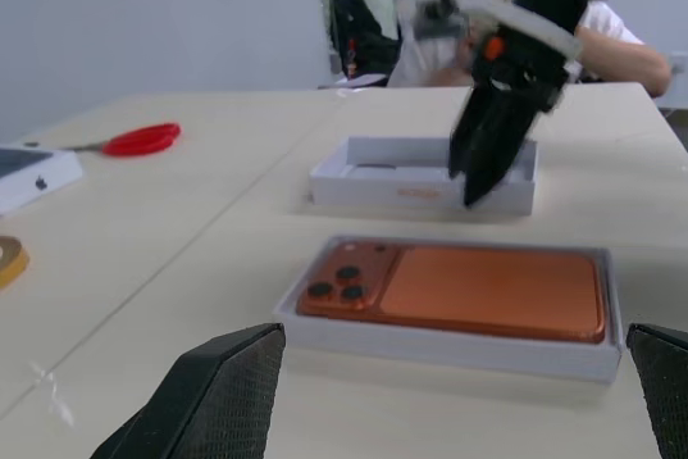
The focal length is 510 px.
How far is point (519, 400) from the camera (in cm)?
22.8
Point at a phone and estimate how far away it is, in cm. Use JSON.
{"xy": [536, 294], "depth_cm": 26.0}
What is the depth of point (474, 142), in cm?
33.4
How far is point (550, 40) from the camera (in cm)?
28.6
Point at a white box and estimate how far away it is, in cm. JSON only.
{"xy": [573, 360], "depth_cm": 23.2}
